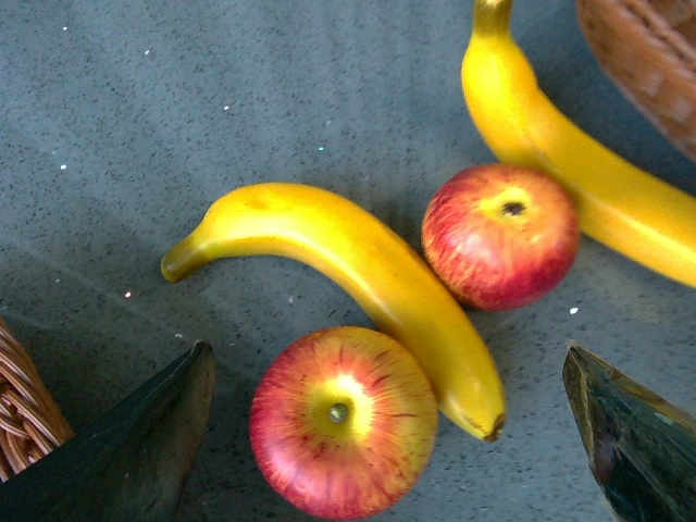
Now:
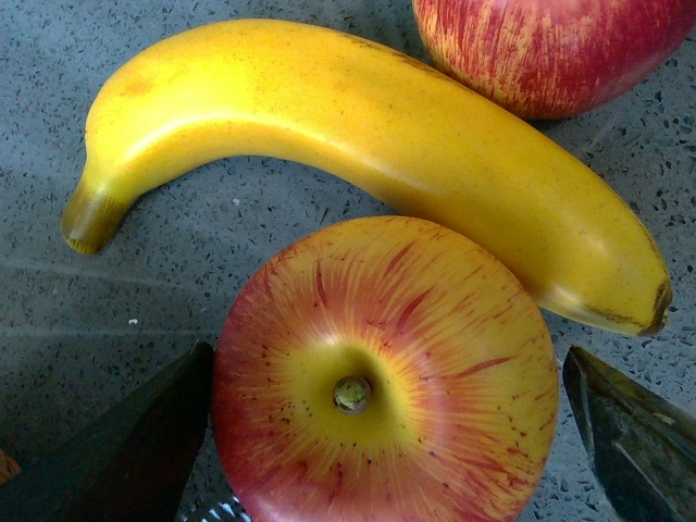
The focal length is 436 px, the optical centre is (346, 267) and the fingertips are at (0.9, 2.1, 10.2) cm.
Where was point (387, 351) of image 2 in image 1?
[364, 396]
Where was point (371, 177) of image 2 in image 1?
[372, 306]
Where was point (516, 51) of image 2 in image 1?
[463, 275]
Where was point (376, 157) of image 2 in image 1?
[380, 297]
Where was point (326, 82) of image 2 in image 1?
[366, 248]
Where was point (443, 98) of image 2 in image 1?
[423, 281]
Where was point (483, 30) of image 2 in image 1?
[451, 260]
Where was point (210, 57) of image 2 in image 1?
[307, 207]
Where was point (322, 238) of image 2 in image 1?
[345, 332]
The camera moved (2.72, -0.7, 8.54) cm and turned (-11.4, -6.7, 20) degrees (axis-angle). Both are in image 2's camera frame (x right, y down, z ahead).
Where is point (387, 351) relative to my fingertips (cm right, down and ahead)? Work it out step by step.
Same point in image 1: (364, 396)
Lens distortion: small
Without the rotation = (364, 396) rotated by (11.4, 6.7, -20) degrees = (441, 286)
Parallax in y = 286 - 351 = -65 px
Pixels from centre = 286 - 267 = 19 px
Depth = (focal length · move down - pixels from centre · move ahead) / parallax = (436 · (-0.7) - 19 · 8.54) / (-65) = (-305.2 - 162.26) / (-65) = -467.46 / (-65) = 7.2 cm
Right of the camera = (x - centre x) · depth / focal length = (387 - 346) · 7.2 / 436 = 0.7 cm
Down from the camera = (y - centre y) · depth / focal length = (351 - 267) · 7.2 / 436 = 1.4 cm
Offset = (right, down, depth) - fingertips = (0.7, 1.4, 7.2) - (0.9, 2.1, 10.2) = (-0.2, -0.7, -3.0) cm
If I closed now, would that point be between the fingertips? no
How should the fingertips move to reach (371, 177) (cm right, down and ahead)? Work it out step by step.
Same point in image 1: (372, 306)
Lens distortion: small
Without the rotation = (372, 306) rotated by (11.4, 6.7, -20) degrees = (420, 200)
Parallax in x = 420 - 371 = 49 px
Pixels from centre = 420 - 346 = 74 px
Depth = (focal length · move right - pixels from centre · move ahead) / parallax = (436 · 2.72 - 74 · 8.54) / 49 = (1185.92 - 631.96) / 49 = 553.96 / 49 = 11.3 cm
Right of the camera = (x - centre x) · depth / focal length = (371 - 346) · 11.3 / 436 = 0.6 cm
Down from the camera = (y - centre y) · depth / focal length = (177 - 267) · 11.3 / 436 = -2.3 cm
Offset = (right, down, depth) - fingertips = (0.6, -2.3, 11.3) - (0.9, 2.1, 10.2) = (-0.3, -4.4, 1.1) cm
If I closed now, would that point be between the fingertips? no
